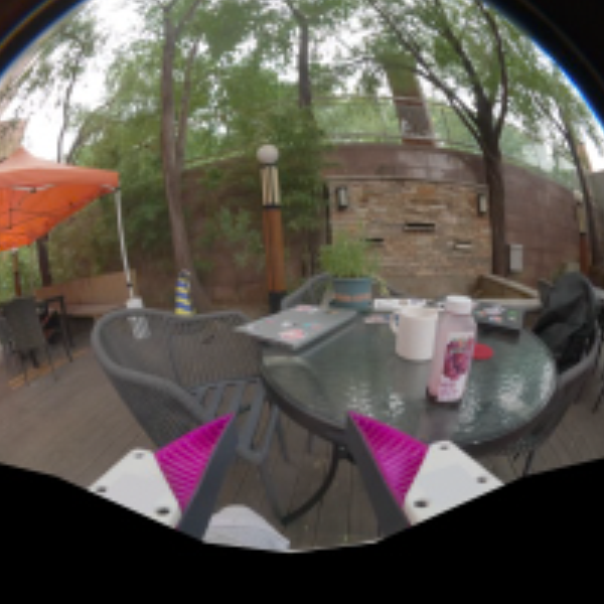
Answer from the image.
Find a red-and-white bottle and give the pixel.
(x=454, y=348)

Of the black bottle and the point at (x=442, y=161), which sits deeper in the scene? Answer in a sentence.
No black bottle in view, so I can't say.

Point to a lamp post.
(x=270, y=218)

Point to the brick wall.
(x=412, y=218)

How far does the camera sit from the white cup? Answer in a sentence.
It's roughly 49 cm from the lens.

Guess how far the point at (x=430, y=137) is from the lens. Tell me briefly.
Around 288 cm.

